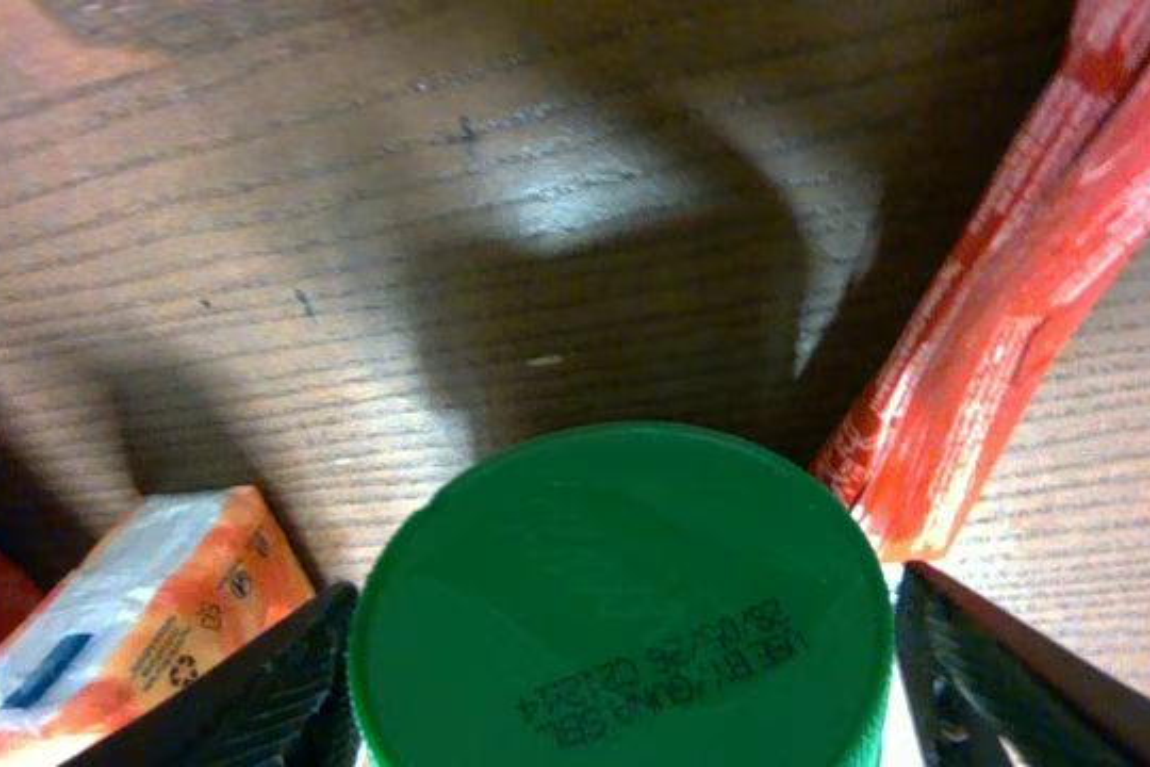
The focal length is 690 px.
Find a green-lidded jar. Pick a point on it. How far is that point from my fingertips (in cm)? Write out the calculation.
Where the fingertips would meet: at (613, 634), depth ~ 9.5 cm
Green-lidded jar: at (625, 610), depth ~ 7.9 cm
Forward = object depth - fingertip depth = 7.9 - 9.5 = -1.6 cm
Right of the fingertips ~ 0.1 cm
Down from the fingertips ~ -0.8 cm
Total distance = sqrt(forward**2 + right**2 + down**2) = sqrt((-1.6)**2 + 0.1**2 + (-0.8)**2) = 1.8 cm
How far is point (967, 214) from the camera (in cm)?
9.2
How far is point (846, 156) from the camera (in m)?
0.09
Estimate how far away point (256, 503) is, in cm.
12.8
